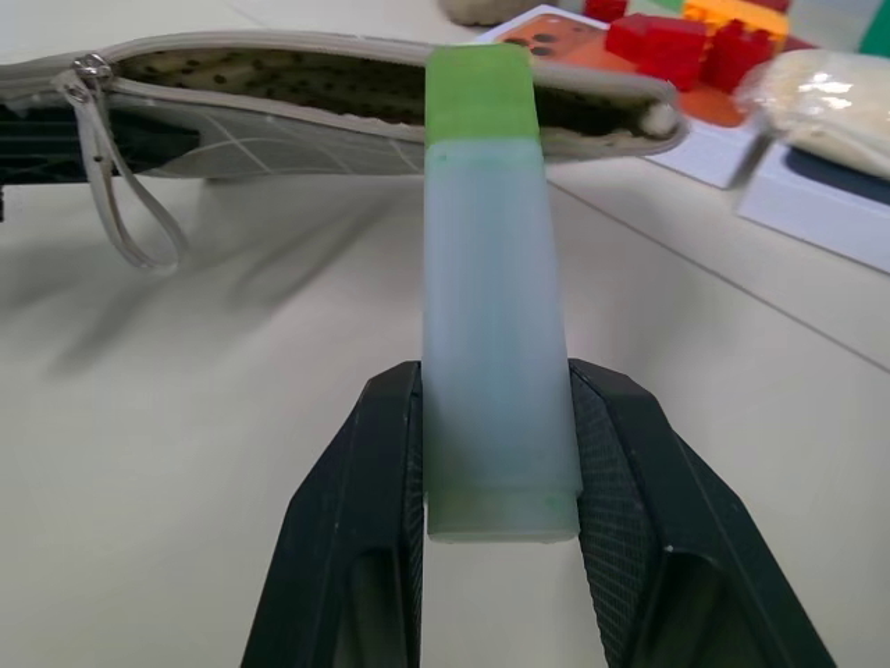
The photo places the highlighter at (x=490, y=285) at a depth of 95 millimetres.
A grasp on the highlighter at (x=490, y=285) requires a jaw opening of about 23 millimetres.
